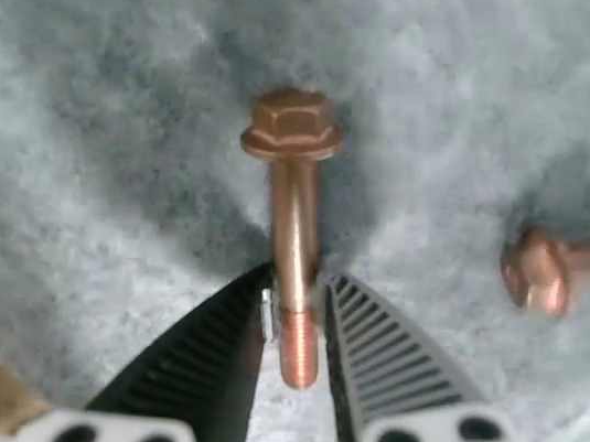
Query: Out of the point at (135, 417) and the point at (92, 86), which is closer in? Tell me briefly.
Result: Going with the point at (135, 417).
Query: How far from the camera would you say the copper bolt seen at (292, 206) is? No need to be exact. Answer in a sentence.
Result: The depth is 11 cm.
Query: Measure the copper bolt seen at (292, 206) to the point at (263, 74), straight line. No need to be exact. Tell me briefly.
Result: Just about 3 cm.
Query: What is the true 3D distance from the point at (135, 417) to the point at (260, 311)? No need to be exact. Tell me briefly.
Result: 4 cm or so.
